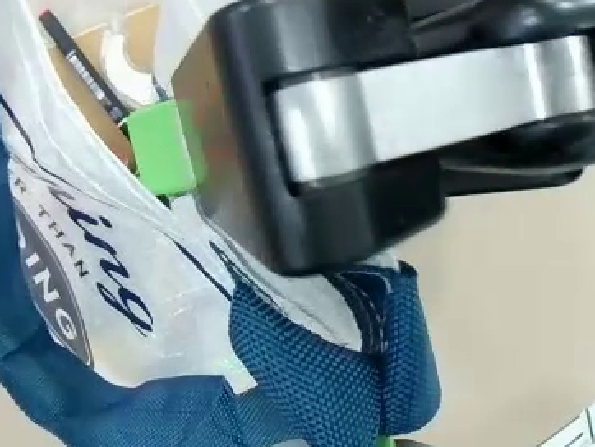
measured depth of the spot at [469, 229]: 18.8 in.
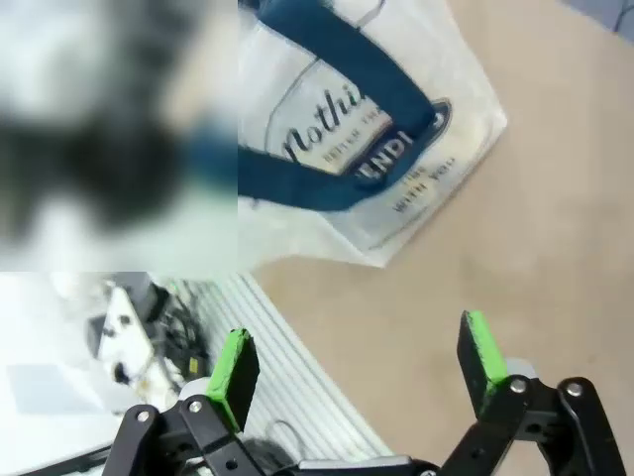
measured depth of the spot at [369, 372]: 19.7 in.
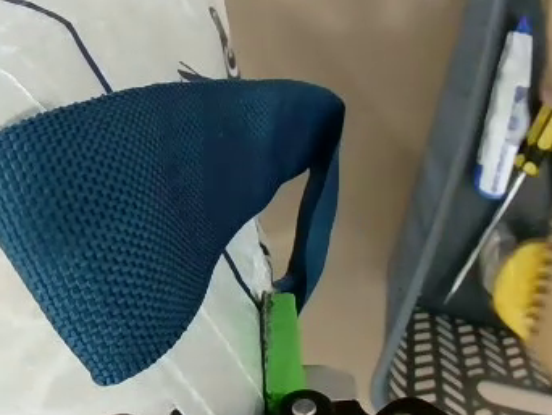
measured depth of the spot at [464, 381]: 13.7 in.
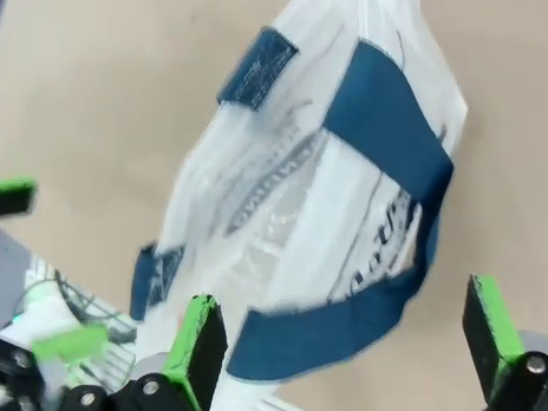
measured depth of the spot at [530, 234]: 16.7 in.
